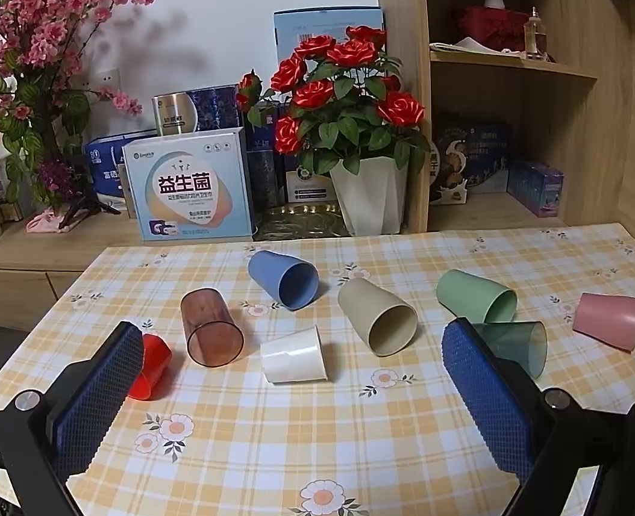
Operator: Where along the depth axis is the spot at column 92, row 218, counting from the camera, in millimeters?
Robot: 955
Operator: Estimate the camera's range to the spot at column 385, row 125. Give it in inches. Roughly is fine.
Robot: 23
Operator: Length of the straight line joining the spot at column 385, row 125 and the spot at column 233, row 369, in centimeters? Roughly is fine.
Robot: 45
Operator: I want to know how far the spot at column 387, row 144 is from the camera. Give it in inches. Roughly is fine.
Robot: 23
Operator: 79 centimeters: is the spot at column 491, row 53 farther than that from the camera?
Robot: No
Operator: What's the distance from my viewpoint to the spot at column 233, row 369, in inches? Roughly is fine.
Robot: 17
